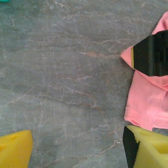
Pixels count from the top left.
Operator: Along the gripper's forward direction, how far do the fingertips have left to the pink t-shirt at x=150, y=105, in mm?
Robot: Roughly 163 millimetres ahead of the tips.
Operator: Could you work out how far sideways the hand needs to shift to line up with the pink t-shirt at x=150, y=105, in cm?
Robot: Something like 14.3 centimetres right.
